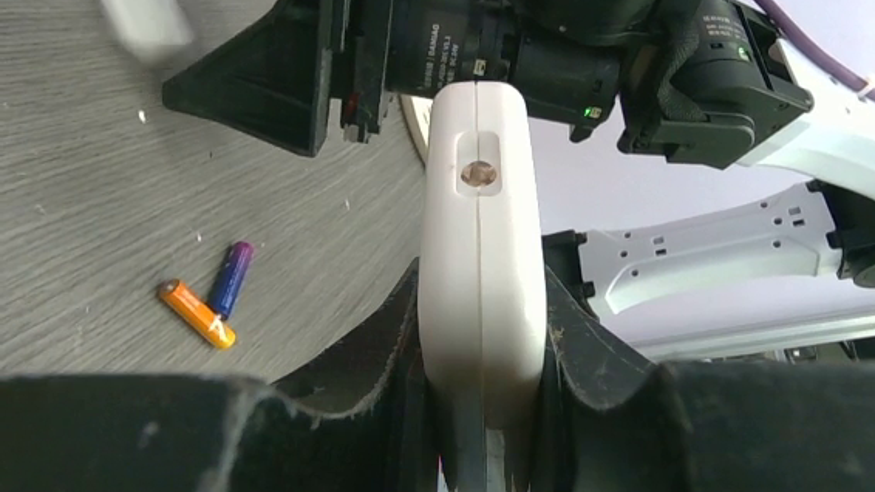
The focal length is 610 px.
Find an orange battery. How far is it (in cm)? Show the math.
Position in the image: (177, 294)
Opposite edges: (162, 283), (231, 344)
Size in pixels = √((231 − 162)² + (344 − 283)²) = 92 px
Real size ≈ 4.3 cm
Distance from the camera = focal length × real size ÷ size in pixels = 610 × 4.3 ÷ 92 = 28.5 cm
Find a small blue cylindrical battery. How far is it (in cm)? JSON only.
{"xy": [228, 282], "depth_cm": 29.5}
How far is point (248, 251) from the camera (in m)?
0.312
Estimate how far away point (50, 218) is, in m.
0.220
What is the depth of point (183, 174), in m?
0.290
